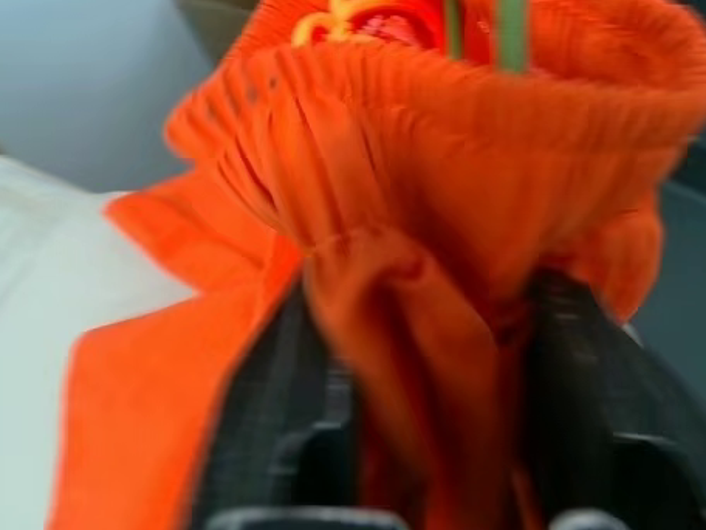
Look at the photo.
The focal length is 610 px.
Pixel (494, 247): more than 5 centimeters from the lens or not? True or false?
true
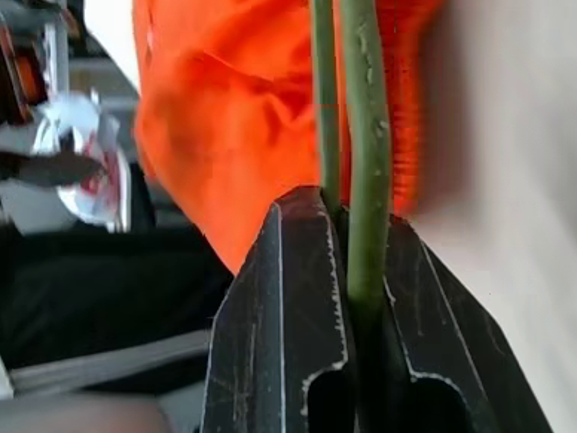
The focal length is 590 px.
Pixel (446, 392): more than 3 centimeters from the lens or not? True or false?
true
